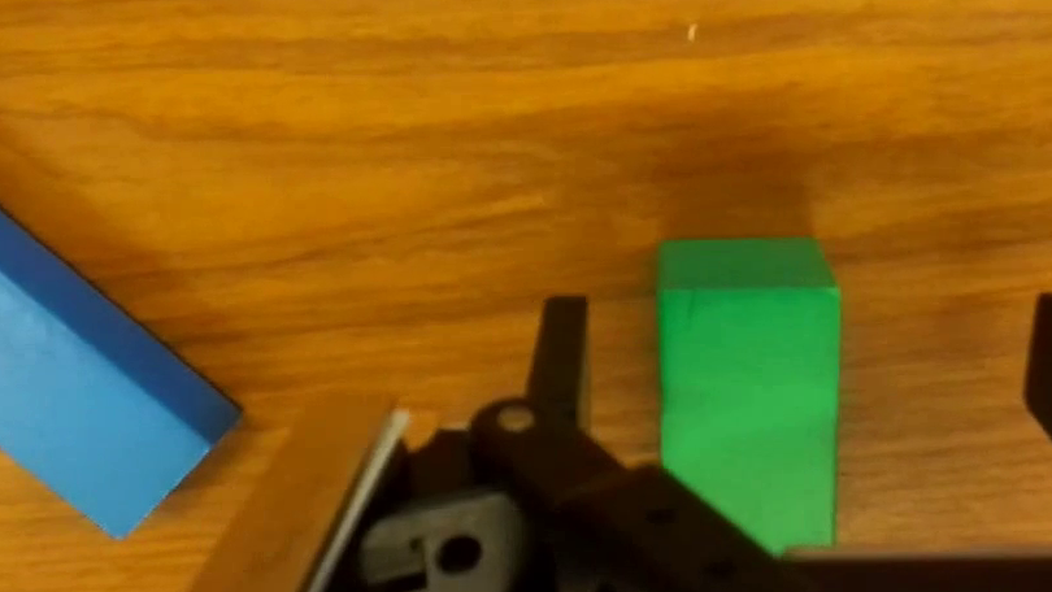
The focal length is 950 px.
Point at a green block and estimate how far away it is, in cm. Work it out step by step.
Position in the image: (747, 290)
Edges: (663, 396), (837, 396)
Apparent span = 837 - 663 = 174 px
Actual span: about 2.9 cm
Depth = focal length * actual span / apparent span = 950 * 2.9 / 174 = 15.8 cm
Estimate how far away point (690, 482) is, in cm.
16.3
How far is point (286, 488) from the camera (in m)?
0.102
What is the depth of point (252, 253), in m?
0.190
